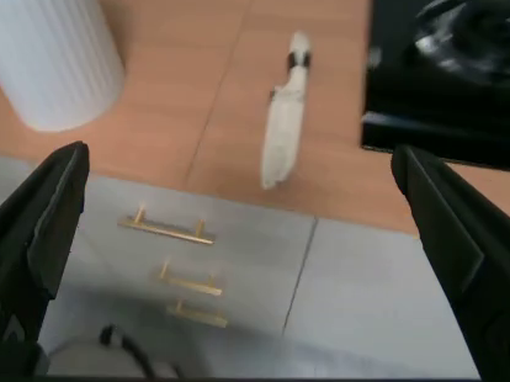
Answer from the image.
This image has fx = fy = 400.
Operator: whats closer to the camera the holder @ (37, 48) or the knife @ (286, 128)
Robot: holder
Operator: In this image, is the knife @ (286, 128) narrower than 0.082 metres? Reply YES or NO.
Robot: YES
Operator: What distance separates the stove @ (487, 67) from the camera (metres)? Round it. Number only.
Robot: 0.52
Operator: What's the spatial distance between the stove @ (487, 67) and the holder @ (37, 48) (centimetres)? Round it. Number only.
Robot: 56
